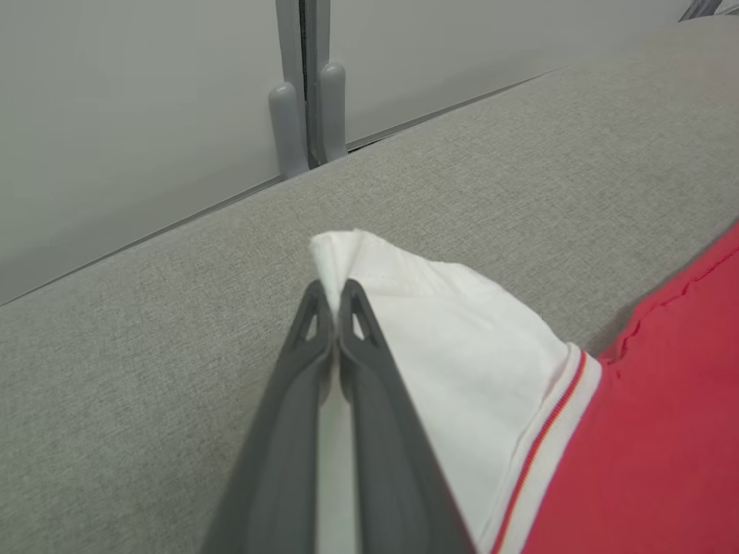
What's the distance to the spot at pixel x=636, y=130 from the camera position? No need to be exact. It's about 0.28 m away.
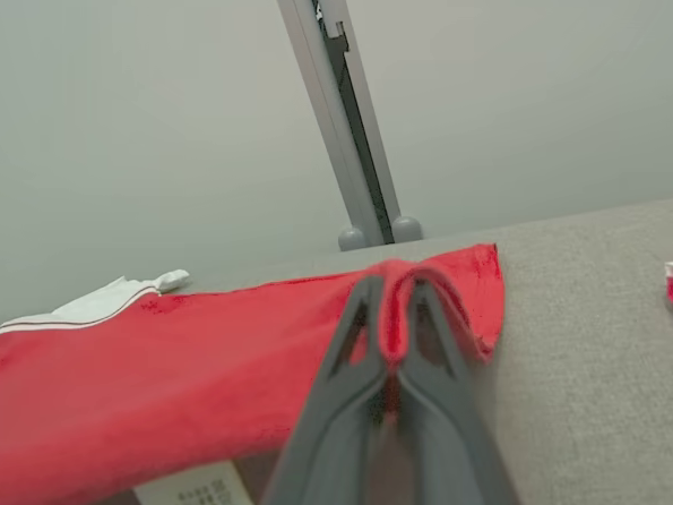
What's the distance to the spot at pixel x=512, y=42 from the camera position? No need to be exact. It's about 0.62 m away.
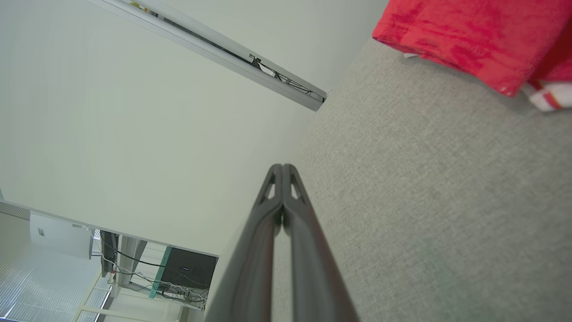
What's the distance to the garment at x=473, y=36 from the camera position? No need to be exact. It's about 0.13 m away.
